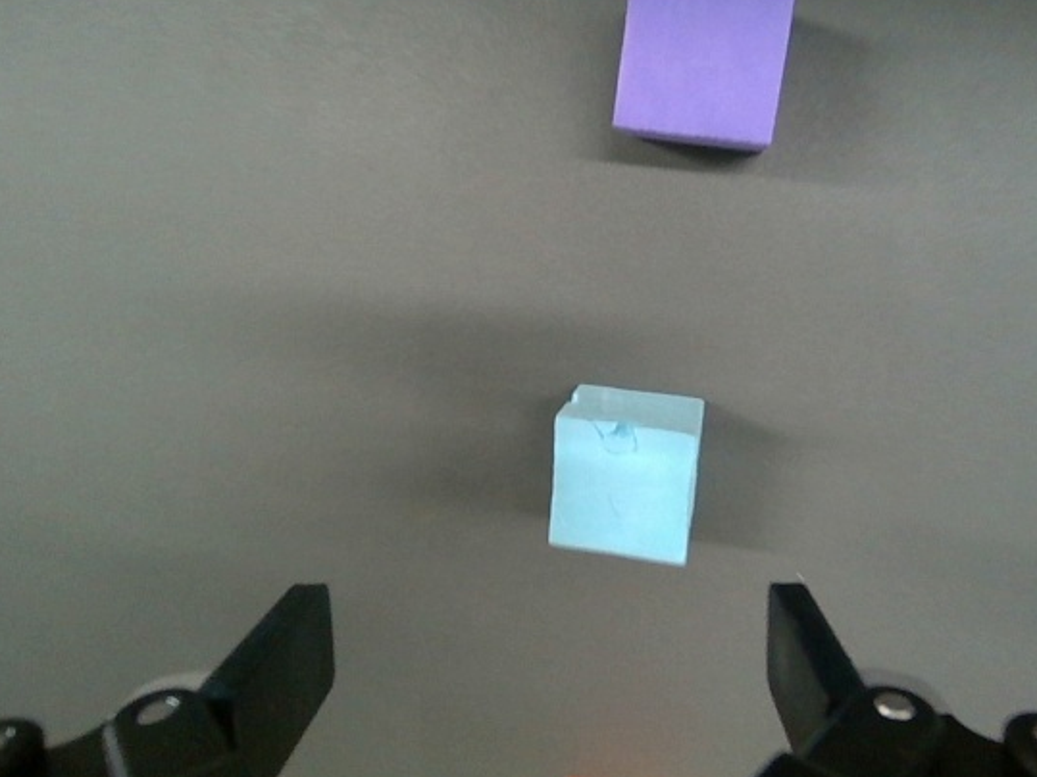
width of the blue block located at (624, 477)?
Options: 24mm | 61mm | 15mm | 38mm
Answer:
61mm
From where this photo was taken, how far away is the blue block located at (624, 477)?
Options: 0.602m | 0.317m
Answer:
0.317m
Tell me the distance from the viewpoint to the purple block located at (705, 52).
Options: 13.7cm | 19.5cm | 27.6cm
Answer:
27.6cm
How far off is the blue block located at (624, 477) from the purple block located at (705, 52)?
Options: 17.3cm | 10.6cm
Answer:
17.3cm
